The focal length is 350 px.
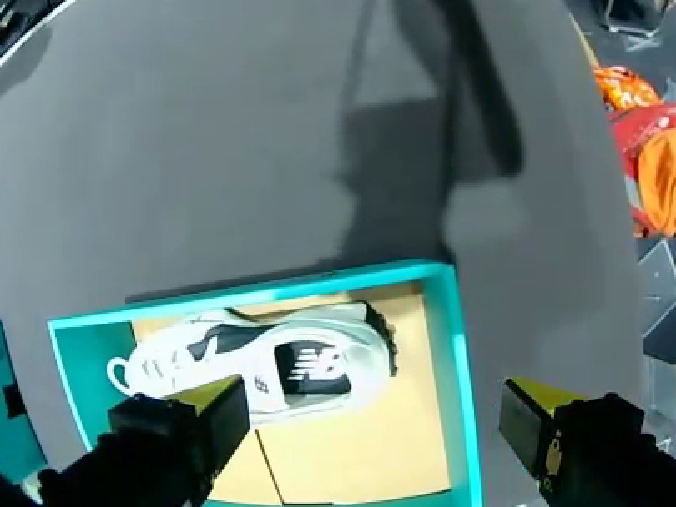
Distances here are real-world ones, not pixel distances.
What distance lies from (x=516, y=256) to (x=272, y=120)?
30.7cm

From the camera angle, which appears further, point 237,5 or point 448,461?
point 237,5

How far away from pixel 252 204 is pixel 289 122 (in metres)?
0.099

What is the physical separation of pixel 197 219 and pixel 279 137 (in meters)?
0.131

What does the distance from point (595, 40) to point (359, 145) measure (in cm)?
152.0

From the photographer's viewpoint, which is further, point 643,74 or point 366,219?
point 643,74

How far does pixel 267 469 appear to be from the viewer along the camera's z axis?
0.370m

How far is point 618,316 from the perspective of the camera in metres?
0.328

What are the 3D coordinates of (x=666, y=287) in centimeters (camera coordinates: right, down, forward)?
(138.6, 15.2, 101.5)

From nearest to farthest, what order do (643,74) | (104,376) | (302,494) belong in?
(104,376) → (302,494) → (643,74)

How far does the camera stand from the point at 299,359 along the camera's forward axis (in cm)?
31.6

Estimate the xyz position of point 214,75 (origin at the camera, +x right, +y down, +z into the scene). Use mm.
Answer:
(-161, -219, 385)

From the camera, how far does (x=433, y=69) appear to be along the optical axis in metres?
0.355

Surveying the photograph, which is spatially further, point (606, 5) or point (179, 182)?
point (606, 5)

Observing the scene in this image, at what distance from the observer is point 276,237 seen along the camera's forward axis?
37.4cm

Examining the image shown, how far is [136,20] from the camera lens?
1.330 feet

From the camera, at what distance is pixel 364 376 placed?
25.8 centimetres

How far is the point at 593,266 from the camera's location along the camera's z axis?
333 mm

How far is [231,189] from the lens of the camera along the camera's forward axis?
1.249 feet

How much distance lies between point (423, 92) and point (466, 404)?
0.317 m

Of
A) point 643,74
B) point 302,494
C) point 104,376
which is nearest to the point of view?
point 104,376

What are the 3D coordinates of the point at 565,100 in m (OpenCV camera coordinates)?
(0.269, -0.190, 0.336)

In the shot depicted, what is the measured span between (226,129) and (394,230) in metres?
0.227
